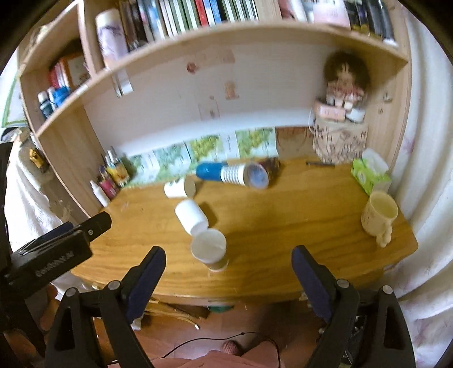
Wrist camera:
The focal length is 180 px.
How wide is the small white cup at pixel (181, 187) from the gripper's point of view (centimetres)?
5.9 centimetres.
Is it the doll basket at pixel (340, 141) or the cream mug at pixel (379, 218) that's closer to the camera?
The cream mug.
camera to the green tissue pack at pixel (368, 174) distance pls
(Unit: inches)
16.1 inches.
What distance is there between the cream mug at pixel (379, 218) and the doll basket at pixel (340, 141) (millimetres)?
322 millimetres.
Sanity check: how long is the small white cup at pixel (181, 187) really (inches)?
4.2 inches.
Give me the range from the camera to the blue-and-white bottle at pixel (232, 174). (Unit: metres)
0.537 metres.
